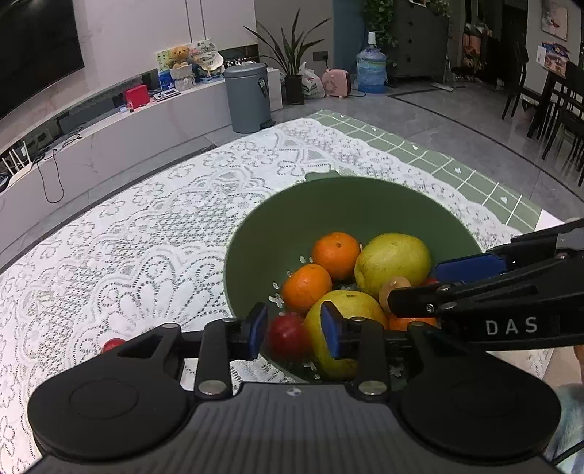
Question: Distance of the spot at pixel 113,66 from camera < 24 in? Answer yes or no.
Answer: no

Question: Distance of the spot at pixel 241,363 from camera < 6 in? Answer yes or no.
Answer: no

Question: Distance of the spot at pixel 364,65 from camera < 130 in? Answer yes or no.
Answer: yes

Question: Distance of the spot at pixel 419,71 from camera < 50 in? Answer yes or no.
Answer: no

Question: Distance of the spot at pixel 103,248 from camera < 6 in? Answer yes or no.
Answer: no

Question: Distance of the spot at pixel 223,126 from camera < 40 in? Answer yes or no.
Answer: no

